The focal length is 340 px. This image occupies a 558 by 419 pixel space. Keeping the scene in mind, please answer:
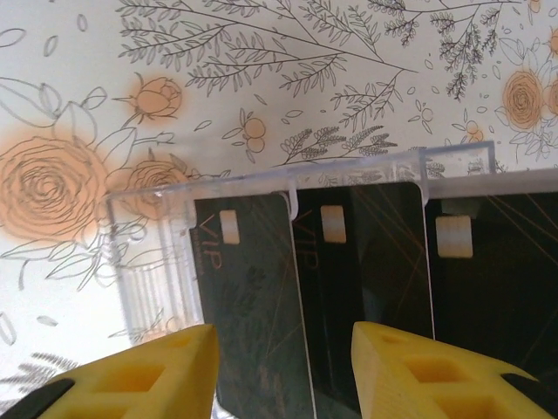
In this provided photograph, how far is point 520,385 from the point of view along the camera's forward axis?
2.37 inches

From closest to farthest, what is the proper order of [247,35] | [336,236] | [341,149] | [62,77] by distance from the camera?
[336,236], [62,77], [247,35], [341,149]

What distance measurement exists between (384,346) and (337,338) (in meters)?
0.032

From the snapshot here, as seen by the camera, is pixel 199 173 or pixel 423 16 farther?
pixel 423 16

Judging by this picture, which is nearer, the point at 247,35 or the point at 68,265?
the point at 68,265

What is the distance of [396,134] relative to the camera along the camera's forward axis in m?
0.194

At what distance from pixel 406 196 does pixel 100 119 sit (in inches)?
4.90

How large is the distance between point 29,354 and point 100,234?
55mm

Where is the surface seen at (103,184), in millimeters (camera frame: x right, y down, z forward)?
(-75, -10, 142)

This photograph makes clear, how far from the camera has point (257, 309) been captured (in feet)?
0.368

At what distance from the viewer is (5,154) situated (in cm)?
12.9

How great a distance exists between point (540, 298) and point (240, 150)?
12.5cm

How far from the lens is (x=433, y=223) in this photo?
9.0cm

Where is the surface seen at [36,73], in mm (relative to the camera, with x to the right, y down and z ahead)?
(-96, -53, 131)

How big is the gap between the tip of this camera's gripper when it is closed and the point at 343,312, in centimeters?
2.0

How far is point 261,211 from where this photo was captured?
10.3 cm

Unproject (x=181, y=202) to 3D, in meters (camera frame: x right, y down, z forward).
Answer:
(-0.045, -0.003, 0.153)

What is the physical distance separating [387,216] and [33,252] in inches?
5.31

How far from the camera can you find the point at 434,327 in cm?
9.1

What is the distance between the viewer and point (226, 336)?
4.90 inches

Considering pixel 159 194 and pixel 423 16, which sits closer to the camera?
pixel 159 194

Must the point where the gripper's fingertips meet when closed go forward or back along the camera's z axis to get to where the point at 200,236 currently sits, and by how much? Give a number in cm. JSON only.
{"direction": "forward", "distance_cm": 2.9}

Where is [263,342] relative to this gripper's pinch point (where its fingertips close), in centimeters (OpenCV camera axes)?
(-0.7, 0.9, 2.1)

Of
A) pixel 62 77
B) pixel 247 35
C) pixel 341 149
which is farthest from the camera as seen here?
pixel 341 149

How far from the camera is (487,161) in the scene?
219 millimetres

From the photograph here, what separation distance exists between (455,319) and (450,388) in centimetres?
3.4

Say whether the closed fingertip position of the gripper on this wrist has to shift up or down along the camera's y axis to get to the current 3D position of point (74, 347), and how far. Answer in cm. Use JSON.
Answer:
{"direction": "down", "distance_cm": 2.2}
